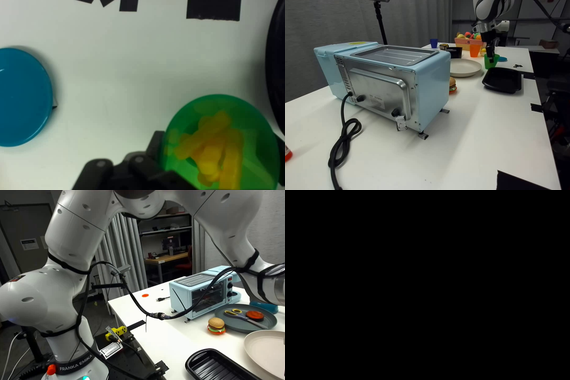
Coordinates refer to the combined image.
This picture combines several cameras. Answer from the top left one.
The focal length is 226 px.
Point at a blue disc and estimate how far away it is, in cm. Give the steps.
Location: (9, 98)
Edges: (13, 48), (13, 146)
Size in the image = 146 − 48 = 98 px
Real size ≈ 9.8 cm
Depth = focal length × real size / size in the image = 226 × 9.8 / 98 = 22.6 cm
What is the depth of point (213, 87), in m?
0.213
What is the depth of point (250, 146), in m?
0.147
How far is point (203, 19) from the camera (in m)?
0.214
